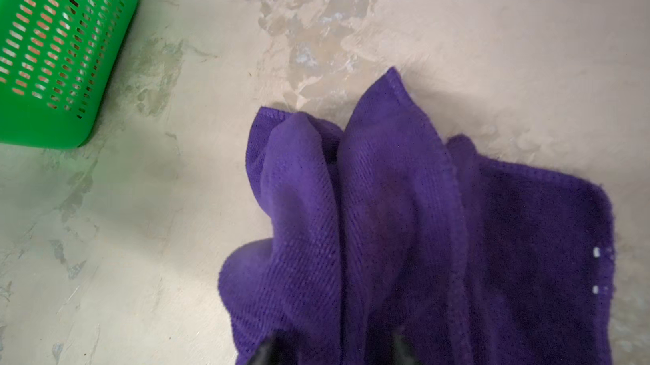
Taking x to grow rightward, would the offset dx = x_centre - x_object for the green basket near <29, 97> be positive or negative?
1) positive 2) negative

1

If the green basket near <29, 97> swapped spots with whatever lies at the centre of the frame, would the green basket near <29, 97> head right or left?
1) right 2) left

1

